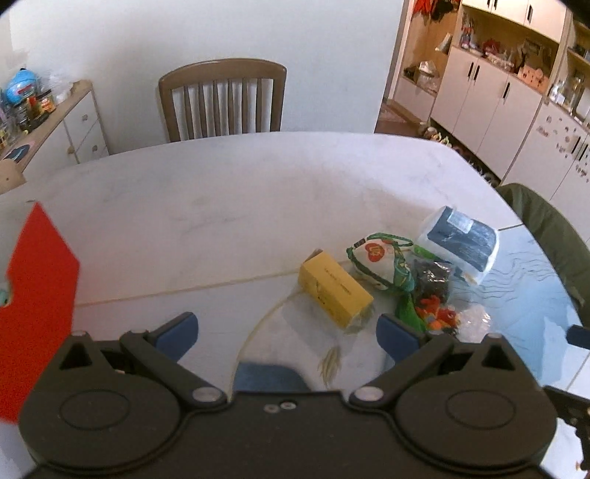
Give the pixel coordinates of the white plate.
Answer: This image doesn't seem to have a white plate in it.
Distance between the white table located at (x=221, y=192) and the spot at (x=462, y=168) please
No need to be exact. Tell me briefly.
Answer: Approximately 46 cm.
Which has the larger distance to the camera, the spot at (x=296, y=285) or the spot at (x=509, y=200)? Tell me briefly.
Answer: The spot at (x=509, y=200), I'd say.
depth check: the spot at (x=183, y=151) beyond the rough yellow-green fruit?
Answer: I can't answer that: there isn't a rough yellow-green fruit in the photo.
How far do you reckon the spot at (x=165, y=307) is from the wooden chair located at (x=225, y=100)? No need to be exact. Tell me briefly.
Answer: Estimated: 89 cm.
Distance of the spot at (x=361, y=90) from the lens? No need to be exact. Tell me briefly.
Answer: It's about 105 cm away.
